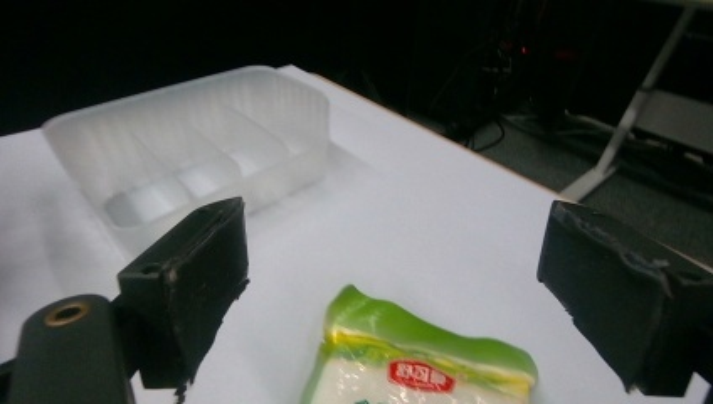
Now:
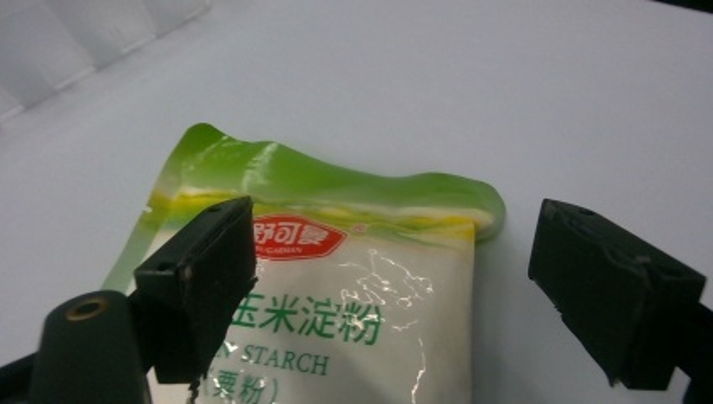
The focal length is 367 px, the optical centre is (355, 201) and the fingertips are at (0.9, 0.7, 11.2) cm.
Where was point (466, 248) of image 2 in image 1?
[524, 398]
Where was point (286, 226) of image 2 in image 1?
[420, 369]
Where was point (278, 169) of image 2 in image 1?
[398, 322]
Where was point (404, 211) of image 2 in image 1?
[482, 367]
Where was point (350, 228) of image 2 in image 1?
[456, 375]
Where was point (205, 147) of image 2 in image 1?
[352, 301]
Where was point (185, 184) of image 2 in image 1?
[341, 325]
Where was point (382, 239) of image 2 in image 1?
[478, 387]
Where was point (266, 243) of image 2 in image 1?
[410, 378]
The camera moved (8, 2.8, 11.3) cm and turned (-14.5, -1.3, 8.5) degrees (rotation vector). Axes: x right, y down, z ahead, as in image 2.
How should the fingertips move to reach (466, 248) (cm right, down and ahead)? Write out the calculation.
Same point in image 1: (524, 398)
Lens distortion: small
Without the rotation = (524, 398) rotated by (14.5, 1.3, -8.5) degrees = (538, 268)
Shift in x = 538 − 466 = 72 px
Pixels from centre = 538 − 355 = 183 px
Depth = (focal length × move right − pixels from centre × move ahead) / shift = (367 × 8 − 183 × 11.3) / 72 = (2936 − 2067.9) / 72 = 868.1 / 72 = 12.1 cm
Right of the camera = (x − centre x) × depth / focal length = (466 − 355) × 12.1 / 367 = 3.7 cm
Down from the camera = (y − centre y) × depth / focal length = (248 − 201) × 12.1 / 367 = 1.5 cm
Offset = (right, down, depth) − fingertips = (3.7, 1.5, 12.1) − (0.9, 0.7, 11.2) = (2.8, 0.8, 0.9) cm
Between the fingers? maybe
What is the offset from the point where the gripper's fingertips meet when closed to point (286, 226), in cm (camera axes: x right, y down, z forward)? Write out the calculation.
Same point in image 1: (420, 369)
Lens distortion: small
Without the rotation = (420, 369) rotated by (14.5, 1.3, -8.5) degrees = (439, 256)
Shift in x = 439 − 286 = 153 px
Pixels from centre = 439 − 355 = 84 px
Depth = (focal length × move right − pixels from centre × move ahead) / shift = (367 × 8 − 84 × 11.3) / 153 = (2936 − 949.2) / 153 = 1986.8 / 153 = 13.0 cm
Right of the camera = (x − centre x) × depth / focal length = (286 − 355) × 13.0 / 367 = -2.4 cm
Down from the camera = (y − centre y) × depth / focal length = (226 − 201) × 13.0 / 367 = 0.9 cm
Offset = (right, down, depth) − fingertips = (-2.4, 0.9, 13.0) − (0.9, 0.7, 11.2) = (-3.3, 0.2, 1.8) cm
Between the fingers? no
